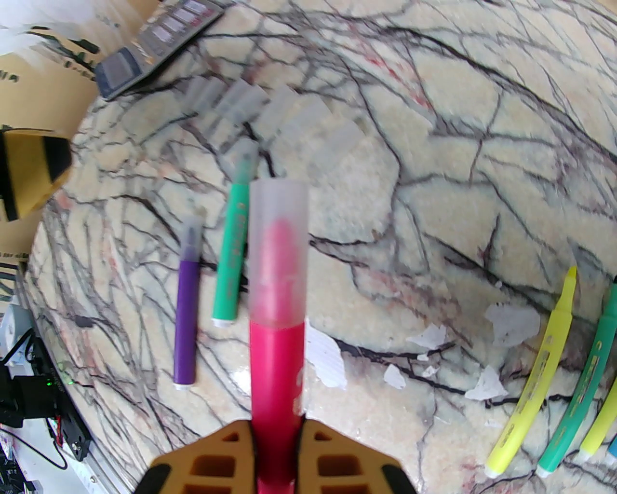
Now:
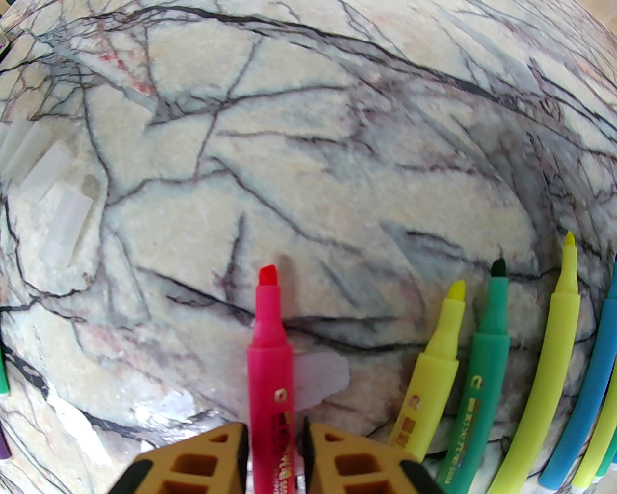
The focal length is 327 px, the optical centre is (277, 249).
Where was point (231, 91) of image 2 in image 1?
[489, 127]
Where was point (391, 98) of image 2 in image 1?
[577, 159]
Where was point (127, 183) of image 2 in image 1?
[417, 171]
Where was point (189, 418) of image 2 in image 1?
[438, 347]
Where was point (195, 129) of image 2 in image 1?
[467, 147]
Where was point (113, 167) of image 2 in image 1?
[403, 156]
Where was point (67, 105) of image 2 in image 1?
[340, 91]
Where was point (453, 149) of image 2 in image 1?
[604, 201]
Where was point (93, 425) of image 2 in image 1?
[343, 352]
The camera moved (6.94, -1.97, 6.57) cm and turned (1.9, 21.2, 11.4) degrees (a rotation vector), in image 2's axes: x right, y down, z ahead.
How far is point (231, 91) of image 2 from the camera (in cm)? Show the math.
Same point in image 1: (489, 127)
Lens distortion: too large to triangulate
Estimated depth ≈ 12.7 cm
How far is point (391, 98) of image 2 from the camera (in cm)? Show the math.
Same point in image 1: (577, 159)
Lens distortion: too large to triangulate
Estimated depth ≈ 11.5 cm
